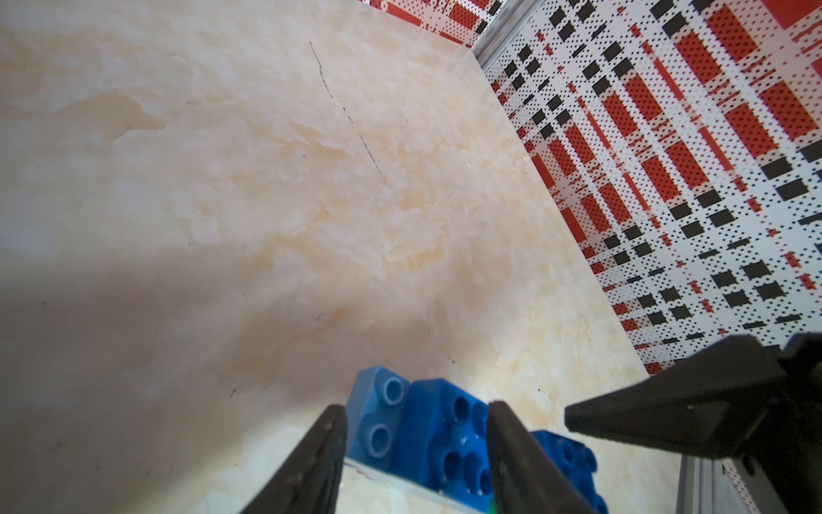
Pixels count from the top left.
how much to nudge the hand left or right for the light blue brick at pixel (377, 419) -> left by 14 mm
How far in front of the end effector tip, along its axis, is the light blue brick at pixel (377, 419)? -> 8 mm
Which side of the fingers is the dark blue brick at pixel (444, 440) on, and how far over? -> right by 10 mm
